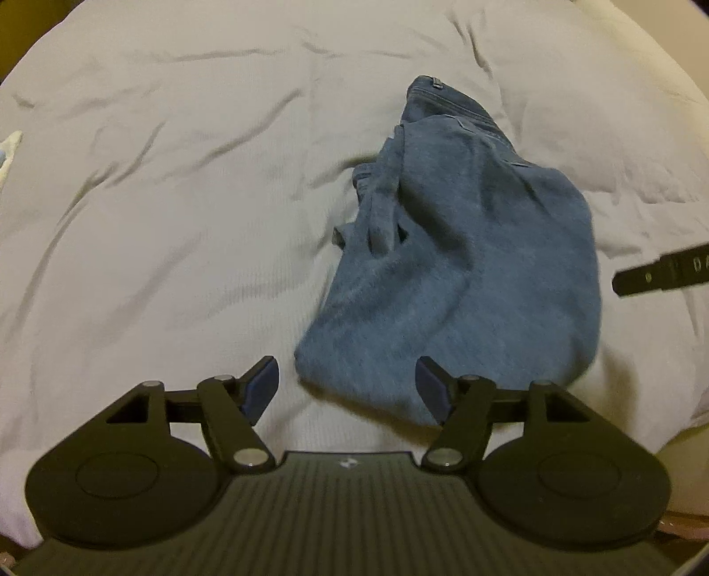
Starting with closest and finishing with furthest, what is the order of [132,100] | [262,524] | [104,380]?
[262,524] → [104,380] → [132,100]

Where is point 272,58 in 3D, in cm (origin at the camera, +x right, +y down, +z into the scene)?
(-11.4, -31.7, 37.4)

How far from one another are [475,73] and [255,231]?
0.430 metres

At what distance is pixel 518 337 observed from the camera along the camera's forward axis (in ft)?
0.798

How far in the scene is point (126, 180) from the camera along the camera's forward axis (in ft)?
0.906

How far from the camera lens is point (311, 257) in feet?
0.876

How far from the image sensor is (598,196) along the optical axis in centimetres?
34.9

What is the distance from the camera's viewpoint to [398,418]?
221 mm

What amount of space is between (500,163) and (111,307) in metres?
0.365

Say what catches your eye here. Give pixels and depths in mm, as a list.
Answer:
- white sheet (177, 200): 274 mm

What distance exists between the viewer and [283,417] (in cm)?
20.7

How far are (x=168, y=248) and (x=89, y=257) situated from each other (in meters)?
0.091

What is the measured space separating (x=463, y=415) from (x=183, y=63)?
20.58 inches

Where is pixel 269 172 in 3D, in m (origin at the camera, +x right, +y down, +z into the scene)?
(-0.082, -0.110, 0.304)

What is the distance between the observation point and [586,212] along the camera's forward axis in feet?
0.903

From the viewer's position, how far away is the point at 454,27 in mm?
482

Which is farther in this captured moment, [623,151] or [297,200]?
[623,151]

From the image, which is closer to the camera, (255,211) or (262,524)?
(262,524)
